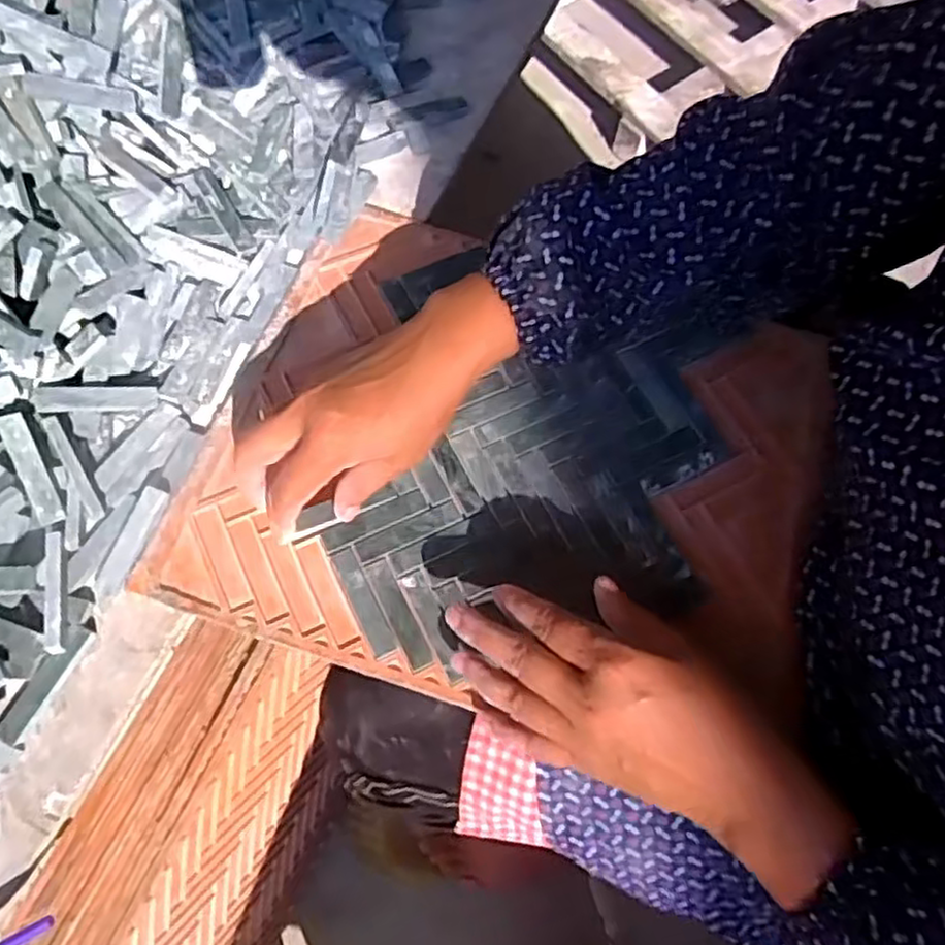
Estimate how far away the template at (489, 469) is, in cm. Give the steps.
Endpoints: (161, 522), (796, 704)
True size ≈ 39.3 cm
Apparent size = sqrt((796 - 161)^2 + (704 - 522)^2) = 661 px
Focal length ≈ 750 px
Depth = focal length * true size / apparent size = 750 * 39.3 / 661 = 44.6 cm
